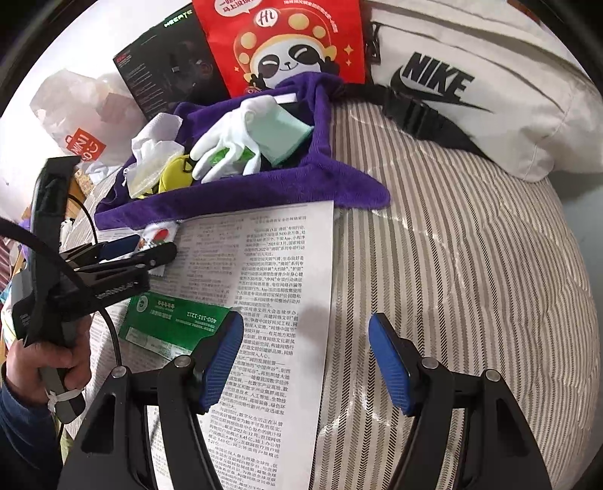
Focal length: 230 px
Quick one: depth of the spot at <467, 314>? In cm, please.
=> 12.8
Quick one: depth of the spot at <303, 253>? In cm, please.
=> 17.1
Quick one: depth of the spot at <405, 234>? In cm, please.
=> 16.7
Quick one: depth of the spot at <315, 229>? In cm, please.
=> 17.6
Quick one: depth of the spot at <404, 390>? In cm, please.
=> 6.6
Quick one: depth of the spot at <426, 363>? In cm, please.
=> 7.1
